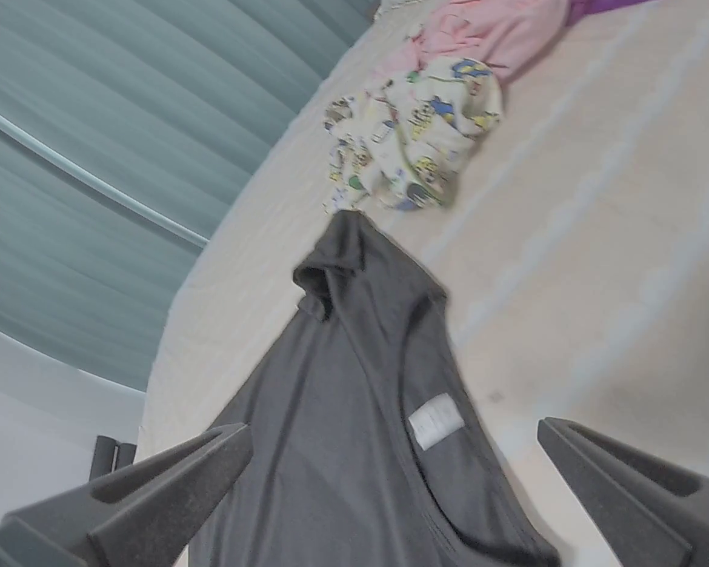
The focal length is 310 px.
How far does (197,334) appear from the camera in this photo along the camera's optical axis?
0.789 metres

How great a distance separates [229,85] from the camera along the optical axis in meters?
1.258

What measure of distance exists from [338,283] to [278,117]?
4.603 feet

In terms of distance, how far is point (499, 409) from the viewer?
167 mm

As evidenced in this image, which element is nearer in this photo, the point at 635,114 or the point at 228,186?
the point at 635,114

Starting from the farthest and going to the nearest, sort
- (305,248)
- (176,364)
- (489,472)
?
(176,364)
(305,248)
(489,472)

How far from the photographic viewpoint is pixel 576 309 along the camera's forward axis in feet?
0.505

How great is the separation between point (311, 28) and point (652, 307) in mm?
1636

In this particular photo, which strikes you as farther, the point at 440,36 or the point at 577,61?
the point at 440,36

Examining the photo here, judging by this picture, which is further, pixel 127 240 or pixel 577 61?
pixel 127 240

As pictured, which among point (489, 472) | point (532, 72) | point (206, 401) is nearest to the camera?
point (489, 472)

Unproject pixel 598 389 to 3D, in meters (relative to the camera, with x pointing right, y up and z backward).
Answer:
(0.123, -0.056, -0.128)

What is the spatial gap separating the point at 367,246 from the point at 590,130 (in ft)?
0.744

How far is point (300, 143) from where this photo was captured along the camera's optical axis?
0.829 metres

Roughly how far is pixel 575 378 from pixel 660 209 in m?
0.112

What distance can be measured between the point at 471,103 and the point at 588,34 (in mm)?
158

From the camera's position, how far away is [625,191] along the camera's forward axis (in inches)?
5.89

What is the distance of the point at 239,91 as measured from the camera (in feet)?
4.231

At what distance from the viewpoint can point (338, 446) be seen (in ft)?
0.807

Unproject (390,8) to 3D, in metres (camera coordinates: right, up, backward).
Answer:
(0.107, 0.976, -0.879)

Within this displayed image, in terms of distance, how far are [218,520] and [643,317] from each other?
488 mm

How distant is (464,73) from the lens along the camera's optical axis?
0.823 feet

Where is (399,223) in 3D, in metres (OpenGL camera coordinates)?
(0.046, 0.062, -0.316)
